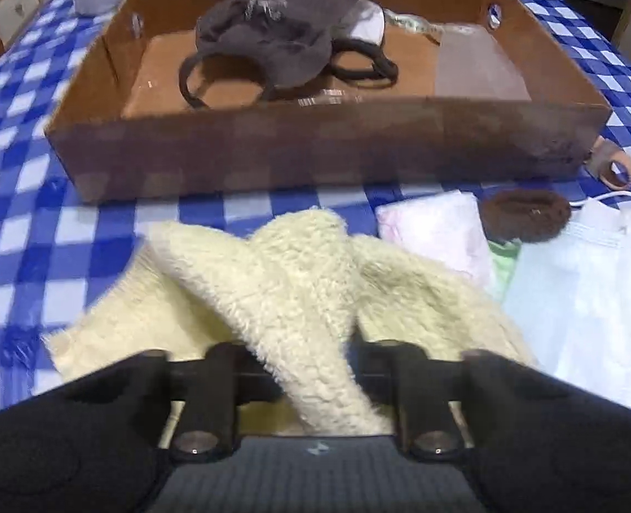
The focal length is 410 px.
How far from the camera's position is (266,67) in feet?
0.893

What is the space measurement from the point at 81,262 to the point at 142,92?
0.156m

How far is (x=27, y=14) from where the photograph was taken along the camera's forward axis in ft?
2.723

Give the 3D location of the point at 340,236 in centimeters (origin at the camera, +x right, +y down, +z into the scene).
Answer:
(0.8, -0.7, 13.8)

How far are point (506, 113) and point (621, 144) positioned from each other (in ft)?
0.597

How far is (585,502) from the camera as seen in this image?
0.041 meters

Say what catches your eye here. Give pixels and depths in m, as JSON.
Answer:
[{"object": "dark mask", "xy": [269, 35], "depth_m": 0.288}, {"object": "cream fleece cloth", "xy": [285, 293], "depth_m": 0.115}, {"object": "cardboard tray", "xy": [329, 149], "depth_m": 0.213}]

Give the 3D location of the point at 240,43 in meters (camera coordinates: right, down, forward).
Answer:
(-0.057, -0.158, 0.275)

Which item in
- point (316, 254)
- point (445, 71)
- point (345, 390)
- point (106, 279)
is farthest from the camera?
point (445, 71)

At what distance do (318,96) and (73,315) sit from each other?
0.722ft

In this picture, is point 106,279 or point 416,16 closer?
point 106,279

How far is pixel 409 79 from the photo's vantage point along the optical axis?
0.297 m

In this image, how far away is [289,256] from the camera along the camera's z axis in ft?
0.426

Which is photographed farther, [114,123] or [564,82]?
[564,82]

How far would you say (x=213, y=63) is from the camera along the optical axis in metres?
0.308

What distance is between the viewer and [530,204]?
0.218m

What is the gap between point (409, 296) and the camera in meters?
0.156

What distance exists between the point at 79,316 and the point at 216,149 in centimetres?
11.8
